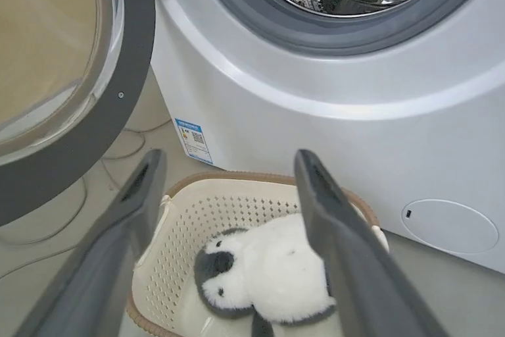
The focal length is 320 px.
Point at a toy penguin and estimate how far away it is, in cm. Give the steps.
Position in the image: (259, 267)
Opposite edges: (228, 230), (306, 324)
Size in the image = √((306 − 228)² + (324 − 230)²) = 122 px
Actual size ≈ 16.1 cm
Distance from the camera = focal length × actual size ÷ size in the image = 320 × 16.1 ÷ 122 = 42.2 cm
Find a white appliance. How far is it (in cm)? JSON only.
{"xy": [454, 85], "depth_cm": 32.7}
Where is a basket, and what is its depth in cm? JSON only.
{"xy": [215, 201], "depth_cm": 53.0}
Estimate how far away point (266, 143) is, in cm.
53.6
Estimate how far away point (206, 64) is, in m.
0.50
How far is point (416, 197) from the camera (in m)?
0.43
